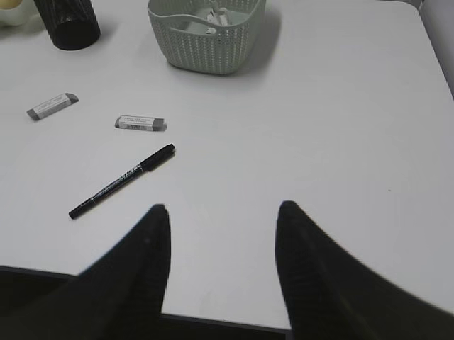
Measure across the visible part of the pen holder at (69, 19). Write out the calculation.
Physical span ≈ 7.3 cm
Edges: (47, 28), (93, 12)
Span in pixels = √((93 − 47)² + (28 − 12)²) = 49 px
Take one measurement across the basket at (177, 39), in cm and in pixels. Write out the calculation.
Physical span ≈ 14.1 cm
Edges: (156, 37), (256, 37)
Span in pixels = 256 − 156 = 100 px
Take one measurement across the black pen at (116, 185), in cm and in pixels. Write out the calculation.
Physical span ≈ 13.5 cm
Edges: (69, 216), (174, 148)
Span in pixels = √((174 − 69)² + (216 − 148)²) = 125 px
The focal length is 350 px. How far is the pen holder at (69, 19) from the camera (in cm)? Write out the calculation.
Distance = focal length × physical span ÷ span in pixels = 350 × 7.3 ÷ 49 = 52.1 cm
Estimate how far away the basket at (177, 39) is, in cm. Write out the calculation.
Distance = focal length × physical span ÷ span in pixels = 350 × 14.1 ÷ 100 = 49.4 cm
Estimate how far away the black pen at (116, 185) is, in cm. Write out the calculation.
Distance = focal length × physical span ÷ span in pixels = 350 × 13.5 ÷ 125 = 37.8 cm
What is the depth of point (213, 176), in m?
0.402
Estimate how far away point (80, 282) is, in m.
0.073
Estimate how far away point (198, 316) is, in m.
0.311
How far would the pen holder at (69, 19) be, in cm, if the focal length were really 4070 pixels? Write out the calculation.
Distance = focal length × physical span ÷ span in pixels = 4070 × 7.3 ÷ 49 = 606.3 cm
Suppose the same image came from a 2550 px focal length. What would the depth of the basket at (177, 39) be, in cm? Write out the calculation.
Distance = focal length × physical span ÷ span in pixels = 2550 × 14.1 ÷ 100 = 359.6 cm
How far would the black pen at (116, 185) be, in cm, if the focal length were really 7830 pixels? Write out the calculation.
Distance = focal length × physical span ÷ span in pixels = 7830 × 13.5 ÷ 125 = 845.6 cm
